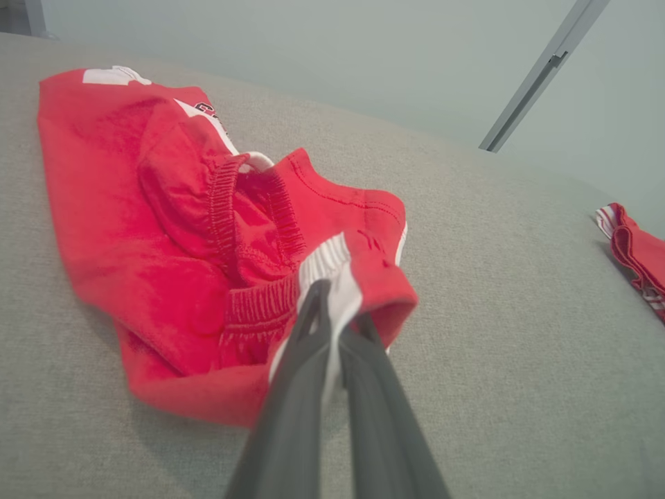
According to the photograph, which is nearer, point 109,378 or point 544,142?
point 109,378

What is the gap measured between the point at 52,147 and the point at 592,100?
1.046 metres

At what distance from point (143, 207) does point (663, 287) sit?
19.78 inches

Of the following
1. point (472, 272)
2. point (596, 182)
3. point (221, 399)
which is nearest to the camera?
point (221, 399)

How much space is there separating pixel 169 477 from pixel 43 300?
0.112m

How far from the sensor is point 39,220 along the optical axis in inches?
7.98

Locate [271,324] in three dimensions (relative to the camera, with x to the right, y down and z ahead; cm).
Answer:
(-2.9, 3.5, 16.0)

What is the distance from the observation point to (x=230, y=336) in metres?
0.169

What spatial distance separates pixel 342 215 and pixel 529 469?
218 millimetres

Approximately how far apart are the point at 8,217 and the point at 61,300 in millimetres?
69

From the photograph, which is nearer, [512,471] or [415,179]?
[512,471]

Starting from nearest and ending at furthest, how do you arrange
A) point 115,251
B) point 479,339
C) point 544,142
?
point 115,251, point 479,339, point 544,142

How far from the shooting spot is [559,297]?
1.025ft

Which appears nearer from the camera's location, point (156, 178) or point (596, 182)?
point (156, 178)

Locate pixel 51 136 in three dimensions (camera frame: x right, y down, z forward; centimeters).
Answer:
(-19.2, -7.8, 23.3)

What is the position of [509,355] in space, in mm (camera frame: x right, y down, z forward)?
(134, 80, 253)

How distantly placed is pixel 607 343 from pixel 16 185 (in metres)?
0.475

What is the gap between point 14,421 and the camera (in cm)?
14.4

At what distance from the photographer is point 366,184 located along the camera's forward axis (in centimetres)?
33.0

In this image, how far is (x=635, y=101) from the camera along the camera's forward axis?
0.817 meters

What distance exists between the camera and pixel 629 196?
1.050 metres

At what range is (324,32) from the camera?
672 millimetres

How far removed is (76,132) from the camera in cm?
24.2
